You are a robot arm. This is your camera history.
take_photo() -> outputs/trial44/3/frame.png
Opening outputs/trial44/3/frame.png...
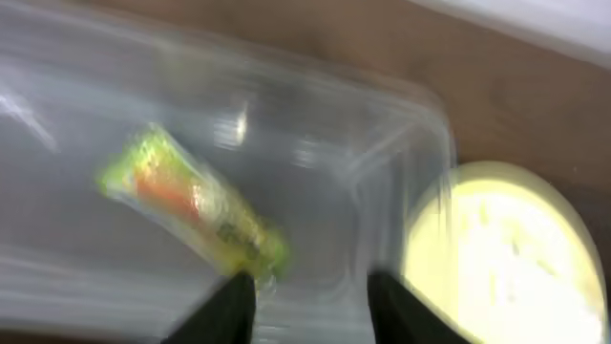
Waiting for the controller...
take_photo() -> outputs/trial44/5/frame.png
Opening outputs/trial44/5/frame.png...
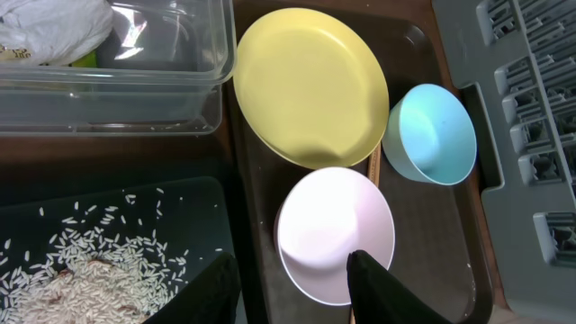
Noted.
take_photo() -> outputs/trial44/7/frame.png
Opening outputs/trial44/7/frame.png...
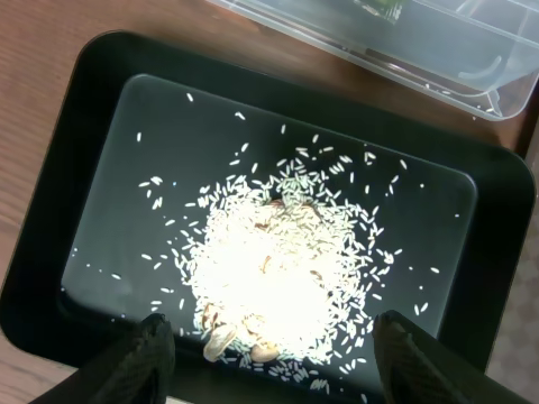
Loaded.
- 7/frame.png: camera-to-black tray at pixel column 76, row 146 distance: 21.8 cm
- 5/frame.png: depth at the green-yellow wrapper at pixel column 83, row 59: 24.1 cm
